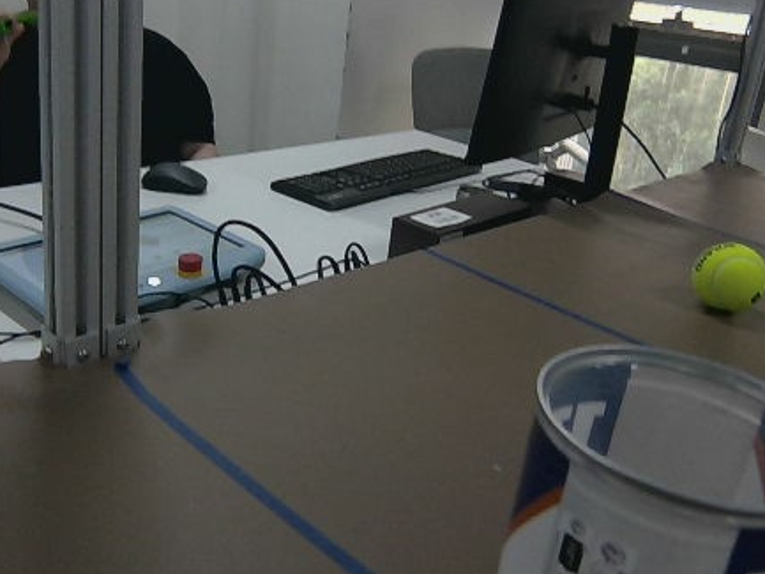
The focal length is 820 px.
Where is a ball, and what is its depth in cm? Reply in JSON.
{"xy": [730, 272], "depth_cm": 78.6}
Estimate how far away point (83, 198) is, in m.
0.563
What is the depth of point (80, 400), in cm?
56.4
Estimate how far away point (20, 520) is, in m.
0.454
